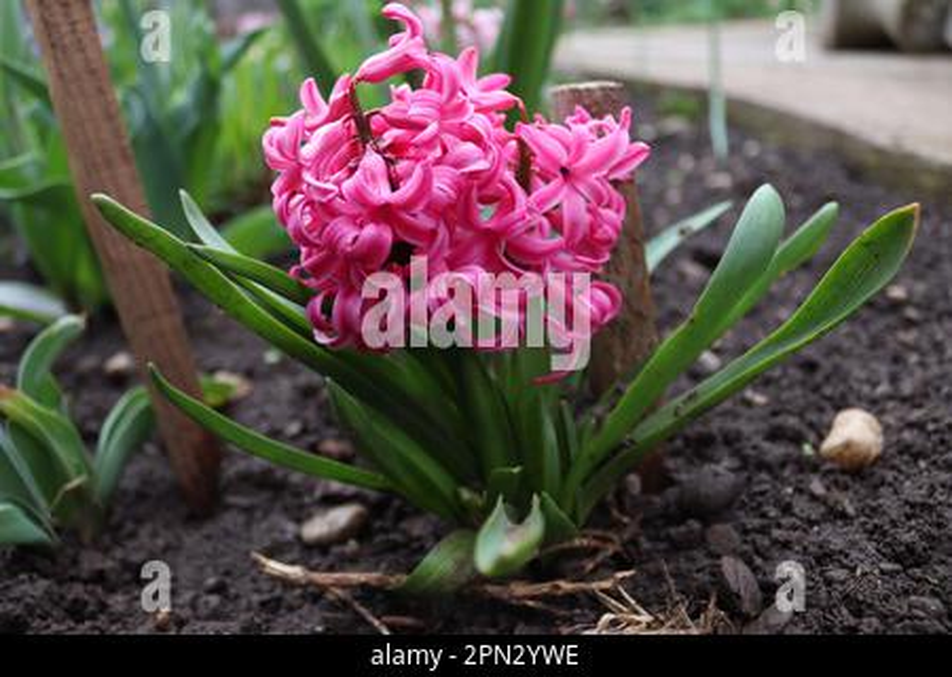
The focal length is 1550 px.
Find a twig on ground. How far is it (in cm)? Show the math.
Position in the image: (396, 582)
Endpoints: (252, 557), (633, 574)
Size in pixels = √((633 - 252)² + (574 - 557)²) = 381 px
Physical size ≈ 18.7 cm
Depth = focal length · physical size / size in pixels = 1550 · 18.7 / 381 = 76.1 cm
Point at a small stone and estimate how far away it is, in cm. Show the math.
Position in the image: (335, 525)
Endpoints: (301, 538), (367, 513)
Size in pixels = √((367 - 301)² + (538 - 513)²) = 71 px
Physical size ≈ 3.9 cm
Depth = focal length · physical size / size in pixels = 1550 · 3.9 / 71 = 85.1 cm
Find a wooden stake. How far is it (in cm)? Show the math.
Position in the image: (620, 273)
Endpoints: (595, 83), (650, 489)
Size in pixels = √((650 - 595)² + (489 - 83)²) = 410 px
Physical size ≈ 21.9 cm
Depth = focal length · physical size / size in pixels = 1550 · 21.9 / 410 = 82.8 cm
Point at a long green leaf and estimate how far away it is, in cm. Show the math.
Position in the image: (783, 341)
Endpoints: (584, 498), (919, 214)
Size in pixels = √((919 - 584)² + (498 - 214)²) = 439 px
Physical size ≈ 20.0 cm
Depth = focal length · physical size / size in pixels = 1550 · 20.0 / 439 = 70.6 cm
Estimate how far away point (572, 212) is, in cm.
65.8
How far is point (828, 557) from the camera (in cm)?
75.1
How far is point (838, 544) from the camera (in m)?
0.755
